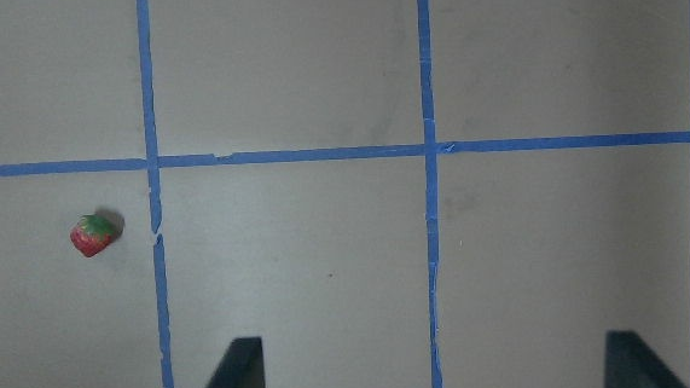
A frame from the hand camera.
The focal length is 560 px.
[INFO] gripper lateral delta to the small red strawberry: 26.1 cm to the left.
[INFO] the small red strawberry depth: 46.9 cm.
